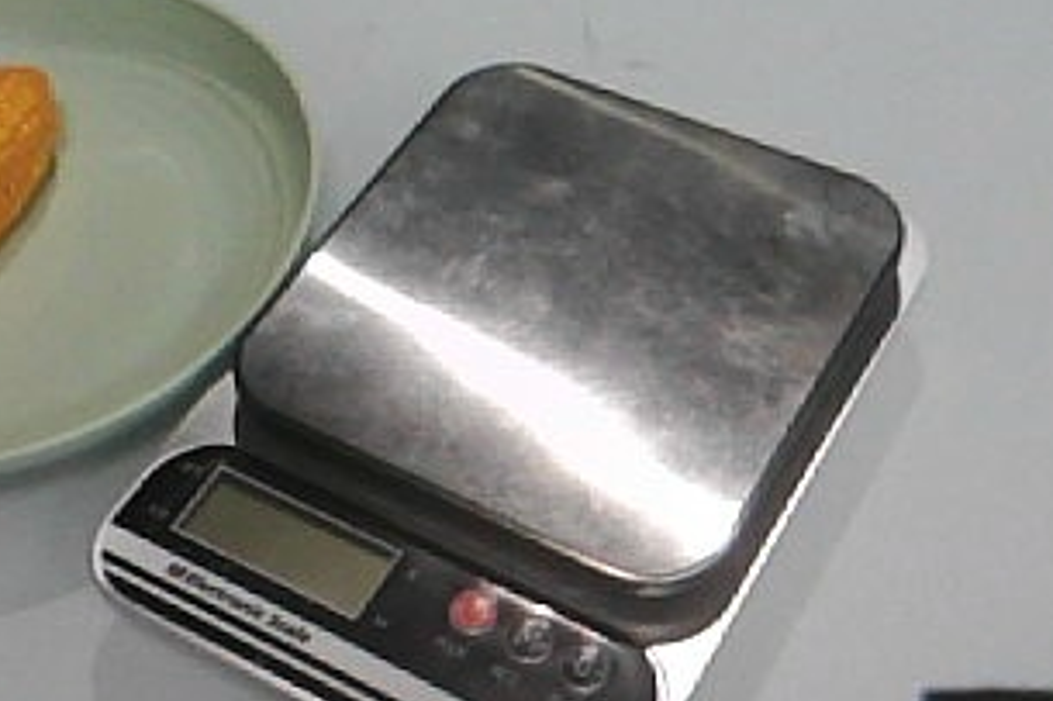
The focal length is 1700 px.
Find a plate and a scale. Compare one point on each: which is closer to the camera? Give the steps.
Plate: at (170, 222), depth ≈ 50.4 cm
Scale: at (485, 481), depth ≈ 40.0 cm
Compare the depths: 40.0 < 50.4
Answer: scale
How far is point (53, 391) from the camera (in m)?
0.465
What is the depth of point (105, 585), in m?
0.406
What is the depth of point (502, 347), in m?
0.424
